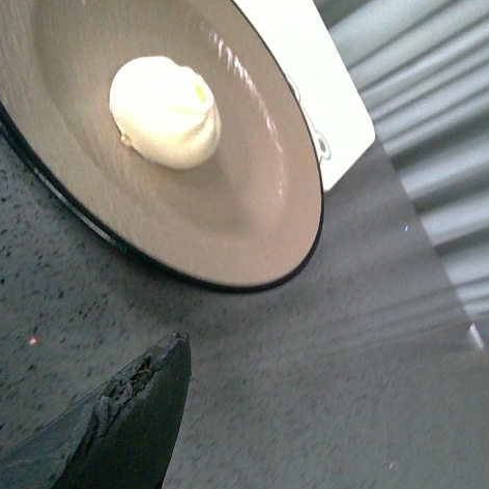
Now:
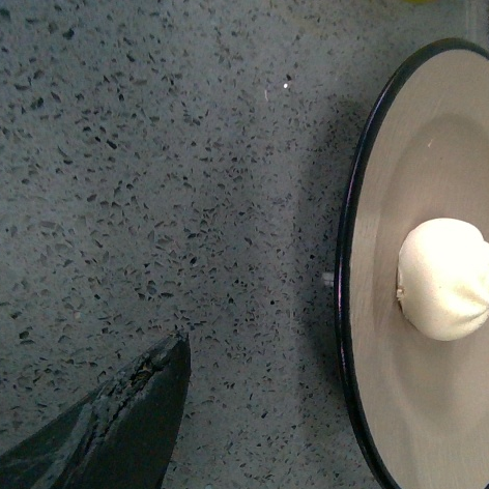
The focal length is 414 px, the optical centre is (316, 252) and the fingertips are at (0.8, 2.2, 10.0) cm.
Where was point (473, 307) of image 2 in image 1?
[195, 119]
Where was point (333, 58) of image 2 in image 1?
out of view
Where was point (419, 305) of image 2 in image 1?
[147, 141]
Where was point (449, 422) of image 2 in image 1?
[249, 231]
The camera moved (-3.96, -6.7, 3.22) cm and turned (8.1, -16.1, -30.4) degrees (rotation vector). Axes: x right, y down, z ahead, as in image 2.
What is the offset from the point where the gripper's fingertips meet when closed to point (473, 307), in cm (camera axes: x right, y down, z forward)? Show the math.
In image 1: (195, 119)
Lens distortion: small
With the camera's turn undone = (195, 119) rotated by (-8.1, 16.1, 30.4) degrees = (375, 170)
Shift in y = 170 - 307 = -137 px
Pixels from centre = 170 - 252 = -82 px
Depth = (focal length · move down - pixels from centre · move ahead) / shift = (414 · (-6.7) - (-82) · 3.22) / (-137) = (-2773.8 - (-264.04)) / (-137) = -2509.76 / (-137) = 18.3 cm
Right of the camera = (x - centre x) · depth / focal length = (473 - 316) · 18.3 / 414 = 6.9 cm
Down from the camera = (y - centre y) · depth / focal length = (307 - 252) · 18.3 / 414 = 2.4 cm
Offset = (right, down, depth) - fingertips = (6.9, 2.4, 18.3) - (0.8, 2.2, 10.0) = (6.1, 0.2, 8.3) cm
Would the fingertips close on that exact spot? no
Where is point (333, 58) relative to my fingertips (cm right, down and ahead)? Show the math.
In image 1: out of view, so can't triangulate
Estimated depth ≈ 19.4 cm
Right of the camera = (x - centre x) · depth / focal length = (333 - 316) · 19.4 / 414 = 0.8 cm
Down from the camera = (y - centre y) · depth / focal length = (58 - 252) · 19.4 / 414 = -9.1 cm
Offset = (right, down, depth) - fingertips = (0.8, -9.1, 19.4) - (0.8, 2.2, 10.0) = (0.0, -11.3, 9.4) cm
Would the fingertips close on that exact spot? no
